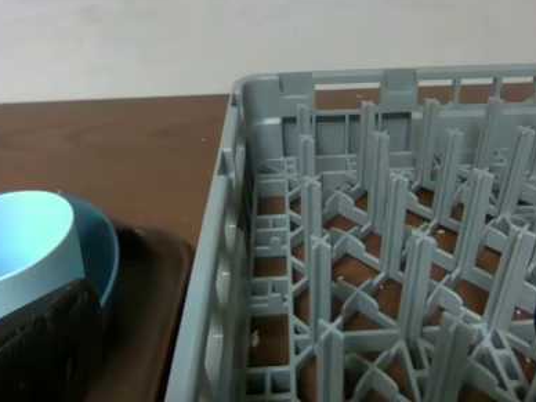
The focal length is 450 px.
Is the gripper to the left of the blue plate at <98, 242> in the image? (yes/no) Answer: No
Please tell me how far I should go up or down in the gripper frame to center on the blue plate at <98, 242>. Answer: It's 11.0 centimeters down in the gripper's frame.
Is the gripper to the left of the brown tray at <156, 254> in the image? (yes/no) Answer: No
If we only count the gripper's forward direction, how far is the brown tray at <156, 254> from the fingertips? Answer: Estimated 20.8 centimeters.
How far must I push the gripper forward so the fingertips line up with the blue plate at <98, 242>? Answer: About 17.5 centimeters, forward only.
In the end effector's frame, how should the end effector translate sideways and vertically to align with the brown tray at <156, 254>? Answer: Go 11.8 centimeters left and 14.5 centimeters down.
